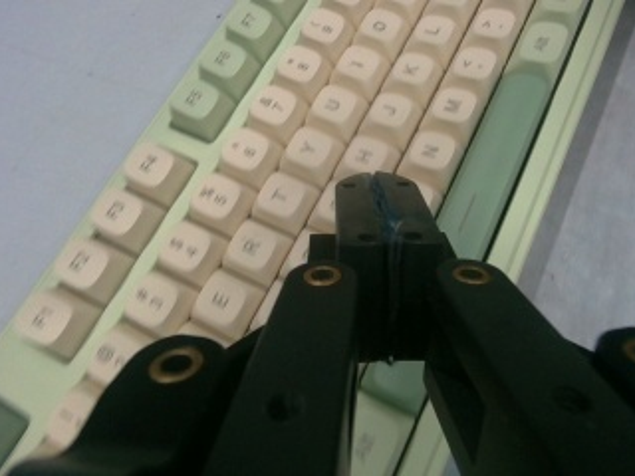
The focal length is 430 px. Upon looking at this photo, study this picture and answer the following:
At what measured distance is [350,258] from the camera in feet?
0.279

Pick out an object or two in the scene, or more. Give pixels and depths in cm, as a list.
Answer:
- long green space bar (495,149): 13.3 cm

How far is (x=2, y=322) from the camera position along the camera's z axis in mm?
185

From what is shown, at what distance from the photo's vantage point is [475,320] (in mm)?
65

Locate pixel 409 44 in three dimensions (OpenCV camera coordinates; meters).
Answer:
(0.034, -0.071, 0.155)

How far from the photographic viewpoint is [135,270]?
144 mm

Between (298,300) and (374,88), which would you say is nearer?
(298,300)

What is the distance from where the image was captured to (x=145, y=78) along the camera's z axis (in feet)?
0.723

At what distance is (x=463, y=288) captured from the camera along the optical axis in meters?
0.073

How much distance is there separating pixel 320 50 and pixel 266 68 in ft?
0.071

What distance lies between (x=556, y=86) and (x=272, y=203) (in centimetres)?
10.7

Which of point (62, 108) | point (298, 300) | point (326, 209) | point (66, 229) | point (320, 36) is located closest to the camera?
point (298, 300)

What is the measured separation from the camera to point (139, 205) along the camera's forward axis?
0.473 feet

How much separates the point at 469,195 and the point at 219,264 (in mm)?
81

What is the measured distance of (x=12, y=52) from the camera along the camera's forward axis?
0.822 feet

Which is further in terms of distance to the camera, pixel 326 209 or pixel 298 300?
pixel 326 209

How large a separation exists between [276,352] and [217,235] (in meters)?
0.086

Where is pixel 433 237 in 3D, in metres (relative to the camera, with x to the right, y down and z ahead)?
(0.023, 0.000, 0.085)
